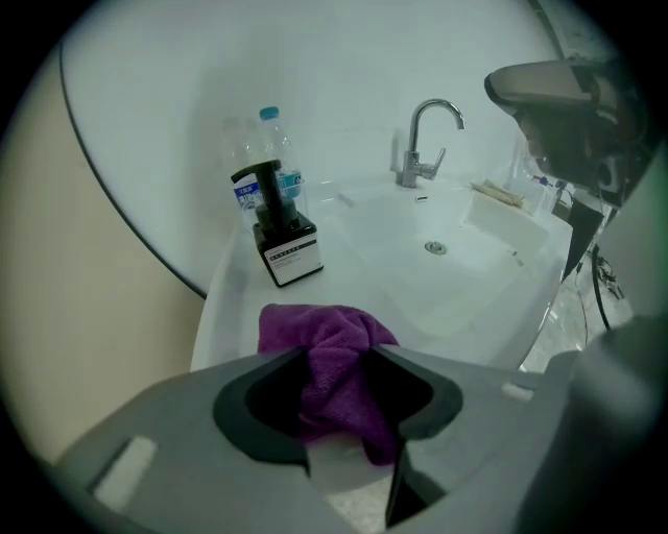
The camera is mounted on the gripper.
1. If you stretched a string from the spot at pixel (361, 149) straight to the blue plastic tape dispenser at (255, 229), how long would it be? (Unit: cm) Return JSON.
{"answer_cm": null}
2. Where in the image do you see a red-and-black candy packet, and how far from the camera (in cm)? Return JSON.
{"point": null, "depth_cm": null}
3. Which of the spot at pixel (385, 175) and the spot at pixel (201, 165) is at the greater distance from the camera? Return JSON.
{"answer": "spot at pixel (385, 175)"}
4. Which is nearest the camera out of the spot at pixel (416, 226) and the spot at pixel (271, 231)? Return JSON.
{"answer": "spot at pixel (271, 231)"}
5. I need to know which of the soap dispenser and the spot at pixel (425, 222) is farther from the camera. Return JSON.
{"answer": "spot at pixel (425, 222)"}
